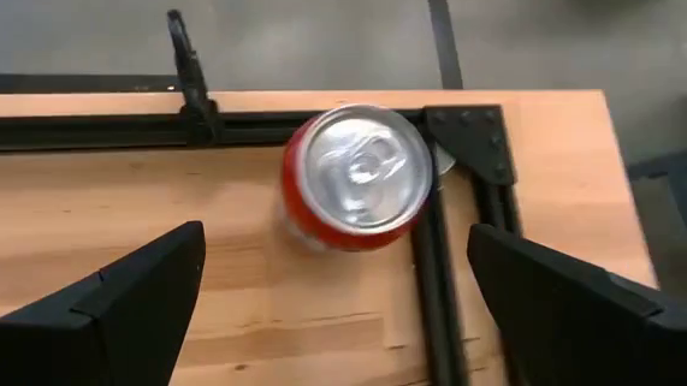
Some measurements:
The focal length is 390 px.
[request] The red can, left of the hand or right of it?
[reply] Looks like right.
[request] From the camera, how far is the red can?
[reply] Around 21.8 cm.
